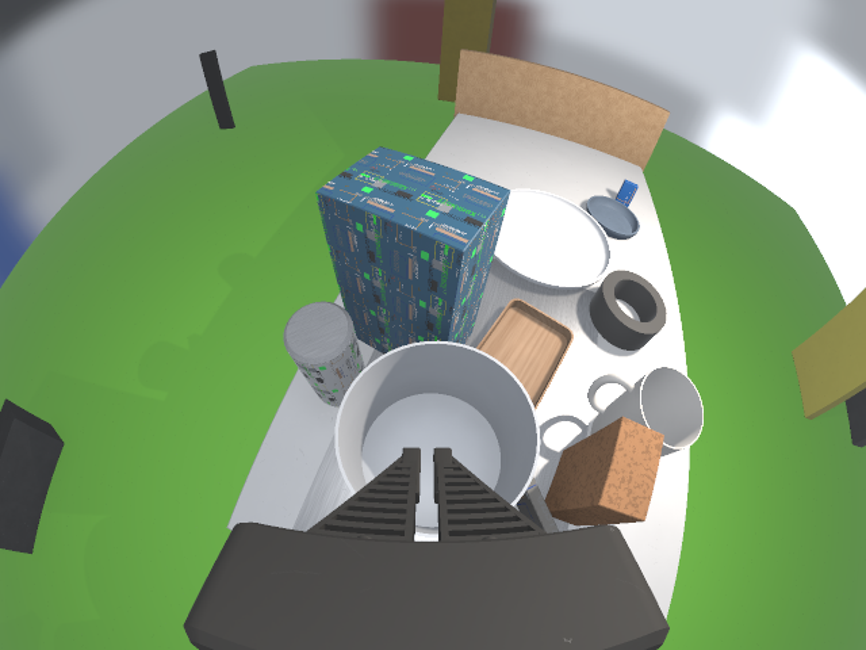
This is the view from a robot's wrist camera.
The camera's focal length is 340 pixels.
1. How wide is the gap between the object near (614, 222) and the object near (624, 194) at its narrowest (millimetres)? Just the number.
26
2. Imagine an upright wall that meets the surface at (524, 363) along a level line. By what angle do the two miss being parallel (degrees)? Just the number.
90
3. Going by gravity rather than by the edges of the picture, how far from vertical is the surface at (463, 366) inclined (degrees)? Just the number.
0
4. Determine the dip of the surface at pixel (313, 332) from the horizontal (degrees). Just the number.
0
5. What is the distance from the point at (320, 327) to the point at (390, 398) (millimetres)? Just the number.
120
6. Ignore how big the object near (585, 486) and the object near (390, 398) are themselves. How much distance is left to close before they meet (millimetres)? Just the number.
55
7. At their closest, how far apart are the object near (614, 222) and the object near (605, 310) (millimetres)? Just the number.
129
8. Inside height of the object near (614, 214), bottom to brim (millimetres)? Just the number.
18
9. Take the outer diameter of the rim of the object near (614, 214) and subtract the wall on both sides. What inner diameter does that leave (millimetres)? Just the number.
110
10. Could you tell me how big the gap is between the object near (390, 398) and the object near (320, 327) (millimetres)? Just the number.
26
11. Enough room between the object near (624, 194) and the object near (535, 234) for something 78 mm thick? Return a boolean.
True
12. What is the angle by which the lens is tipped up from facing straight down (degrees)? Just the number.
32
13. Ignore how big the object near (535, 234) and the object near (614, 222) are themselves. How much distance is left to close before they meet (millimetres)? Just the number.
8
